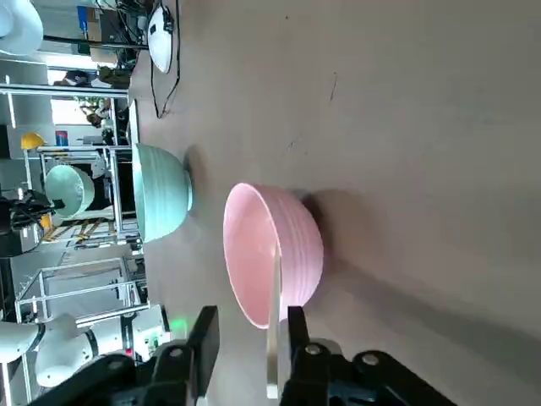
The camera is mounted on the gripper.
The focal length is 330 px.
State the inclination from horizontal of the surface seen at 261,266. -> About 63°
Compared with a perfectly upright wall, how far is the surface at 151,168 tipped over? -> About 16°
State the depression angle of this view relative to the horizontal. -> About 27°
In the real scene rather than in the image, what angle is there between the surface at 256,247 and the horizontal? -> About 64°
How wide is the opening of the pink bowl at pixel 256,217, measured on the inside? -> About 0.114 m
